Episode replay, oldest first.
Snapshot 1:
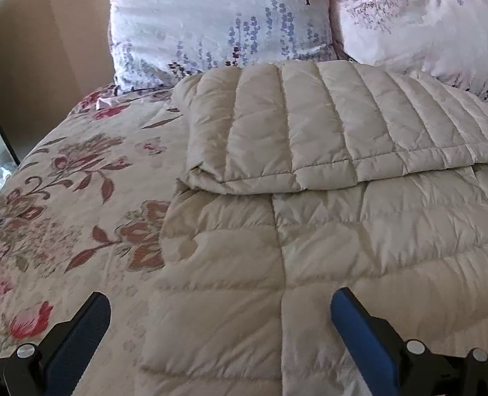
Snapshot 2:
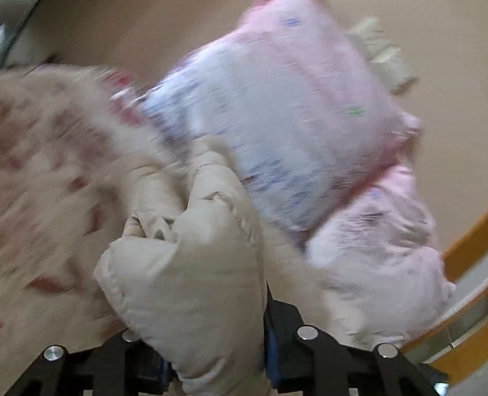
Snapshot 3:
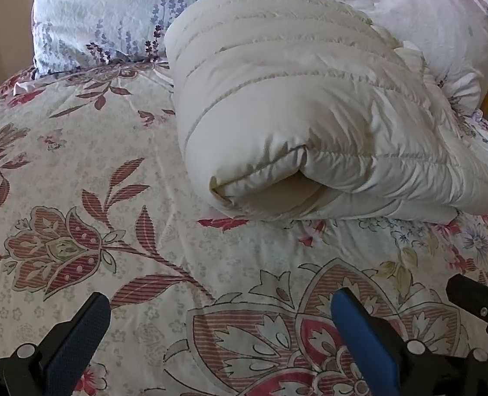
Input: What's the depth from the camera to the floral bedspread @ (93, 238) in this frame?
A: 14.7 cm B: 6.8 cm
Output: A
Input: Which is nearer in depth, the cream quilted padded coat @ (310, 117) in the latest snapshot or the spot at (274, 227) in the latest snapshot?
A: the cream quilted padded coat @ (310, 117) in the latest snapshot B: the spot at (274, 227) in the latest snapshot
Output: A
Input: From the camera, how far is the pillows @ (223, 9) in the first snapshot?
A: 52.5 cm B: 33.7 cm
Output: B
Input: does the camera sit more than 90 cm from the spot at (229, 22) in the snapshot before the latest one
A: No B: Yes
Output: A
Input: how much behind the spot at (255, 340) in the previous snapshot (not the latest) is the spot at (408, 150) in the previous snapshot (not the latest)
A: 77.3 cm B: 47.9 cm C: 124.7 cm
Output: B
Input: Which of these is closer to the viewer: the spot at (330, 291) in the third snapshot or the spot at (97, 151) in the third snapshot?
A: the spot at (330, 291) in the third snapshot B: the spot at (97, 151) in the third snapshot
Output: A
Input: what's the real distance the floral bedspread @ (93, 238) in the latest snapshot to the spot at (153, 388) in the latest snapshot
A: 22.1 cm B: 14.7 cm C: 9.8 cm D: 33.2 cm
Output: C
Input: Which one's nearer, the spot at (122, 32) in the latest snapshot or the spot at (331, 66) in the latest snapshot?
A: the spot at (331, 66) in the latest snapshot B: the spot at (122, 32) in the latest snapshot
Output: A
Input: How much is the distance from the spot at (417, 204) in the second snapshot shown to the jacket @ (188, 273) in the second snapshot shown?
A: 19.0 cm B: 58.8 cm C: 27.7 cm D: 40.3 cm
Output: B
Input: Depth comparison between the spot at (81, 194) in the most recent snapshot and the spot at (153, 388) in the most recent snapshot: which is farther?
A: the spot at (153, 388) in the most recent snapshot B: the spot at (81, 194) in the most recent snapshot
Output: B
